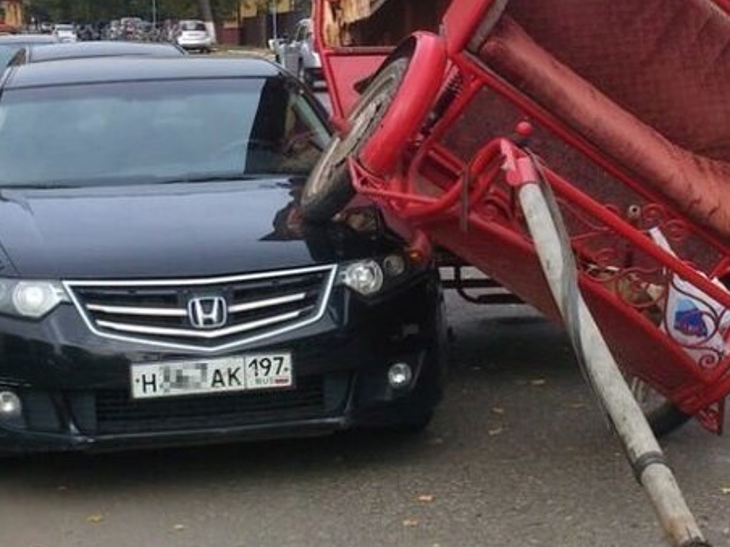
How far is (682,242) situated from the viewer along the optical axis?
6429mm

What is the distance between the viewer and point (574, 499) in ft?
20.9

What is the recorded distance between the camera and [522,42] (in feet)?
20.9

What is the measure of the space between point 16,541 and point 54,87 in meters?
2.91

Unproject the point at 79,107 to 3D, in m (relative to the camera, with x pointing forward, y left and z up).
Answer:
(8.30, 1.32, 0.77)

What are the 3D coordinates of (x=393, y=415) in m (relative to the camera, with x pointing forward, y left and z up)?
(6.79, -0.11, -0.54)

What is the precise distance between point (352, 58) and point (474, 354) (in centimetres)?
217

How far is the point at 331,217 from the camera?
6903mm

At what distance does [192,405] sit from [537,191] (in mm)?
1827

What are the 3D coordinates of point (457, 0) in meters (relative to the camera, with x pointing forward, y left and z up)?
(6.40, -0.33, 0.97)

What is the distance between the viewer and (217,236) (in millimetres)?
6756

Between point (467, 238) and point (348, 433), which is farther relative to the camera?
point (348, 433)

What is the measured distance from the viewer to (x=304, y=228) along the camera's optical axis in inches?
271

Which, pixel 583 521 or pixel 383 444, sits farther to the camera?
pixel 383 444

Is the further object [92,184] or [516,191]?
[92,184]

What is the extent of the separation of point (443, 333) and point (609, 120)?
131 cm

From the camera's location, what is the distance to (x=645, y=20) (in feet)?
21.2

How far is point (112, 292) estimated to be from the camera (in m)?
6.50

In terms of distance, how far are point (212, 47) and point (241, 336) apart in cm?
6760

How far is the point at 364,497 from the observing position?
6.53 m

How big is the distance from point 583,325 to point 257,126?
373cm
